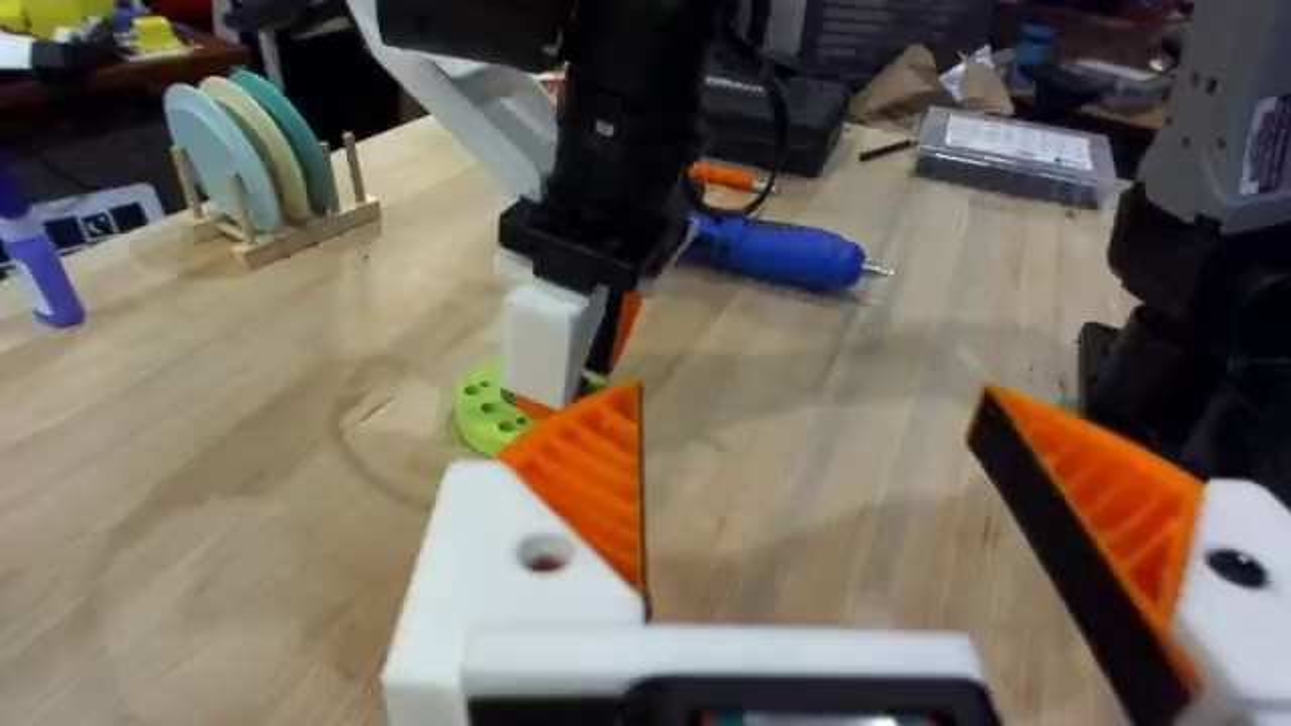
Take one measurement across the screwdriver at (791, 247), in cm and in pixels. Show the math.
Actual size ≈ 4.5 cm
Edge pixels: (786, 284), (795, 226)
Apparent size = √((795 − 786)² + (284 − 226)²) = 59 px
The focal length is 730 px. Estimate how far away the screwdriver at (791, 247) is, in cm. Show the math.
Depth = focal length × actual size ÷ apparent size = 730 × 4.5 ÷ 59 = 55.7 cm
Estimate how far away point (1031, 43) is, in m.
1.559
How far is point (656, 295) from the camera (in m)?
0.562
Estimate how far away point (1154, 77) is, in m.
1.399
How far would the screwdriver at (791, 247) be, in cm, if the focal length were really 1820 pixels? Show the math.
Depth = focal length × actual size ÷ apparent size = 1820 × 4.5 ÷ 59 = 138.8 cm
